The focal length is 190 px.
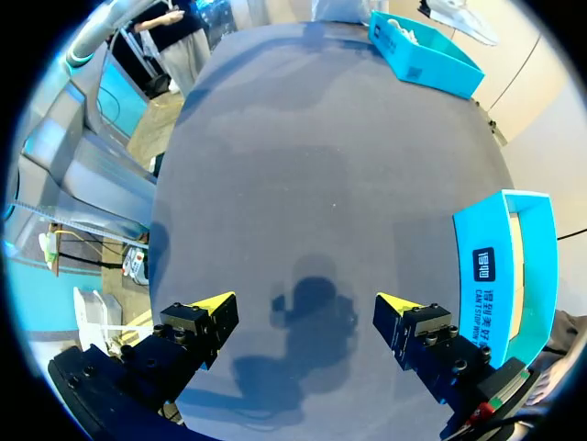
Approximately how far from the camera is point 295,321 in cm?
28.4

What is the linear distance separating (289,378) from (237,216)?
0.305 m

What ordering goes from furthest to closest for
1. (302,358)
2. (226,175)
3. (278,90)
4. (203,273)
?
(278,90)
(226,175)
(203,273)
(302,358)

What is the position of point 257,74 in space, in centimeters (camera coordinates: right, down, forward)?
(-14.1, -43.3, 41.5)

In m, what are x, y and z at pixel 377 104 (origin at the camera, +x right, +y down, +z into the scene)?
(0.168, -0.287, 0.368)

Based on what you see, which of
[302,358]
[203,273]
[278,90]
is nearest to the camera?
[302,358]

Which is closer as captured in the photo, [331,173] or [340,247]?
[340,247]

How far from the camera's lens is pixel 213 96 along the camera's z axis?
0.406 meters

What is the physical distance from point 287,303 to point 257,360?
0.126 m

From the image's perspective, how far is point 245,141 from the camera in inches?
14.14

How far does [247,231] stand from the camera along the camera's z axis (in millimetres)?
319

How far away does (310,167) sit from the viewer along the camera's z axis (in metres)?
0.338

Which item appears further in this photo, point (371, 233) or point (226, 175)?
point (226, 175)

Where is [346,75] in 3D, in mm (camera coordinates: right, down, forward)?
(107, -404, 396)

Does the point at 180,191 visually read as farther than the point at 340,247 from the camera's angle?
Yes

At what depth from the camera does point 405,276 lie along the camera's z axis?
289 mm

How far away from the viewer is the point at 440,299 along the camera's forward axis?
27.3 centimetres

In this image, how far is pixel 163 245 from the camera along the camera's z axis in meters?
0.321

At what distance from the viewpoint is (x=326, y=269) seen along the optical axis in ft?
0.982

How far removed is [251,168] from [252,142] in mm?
62

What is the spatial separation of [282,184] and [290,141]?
9.6cm

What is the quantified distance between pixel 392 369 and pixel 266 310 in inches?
10.01

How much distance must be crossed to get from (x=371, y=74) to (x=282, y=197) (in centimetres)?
44.2
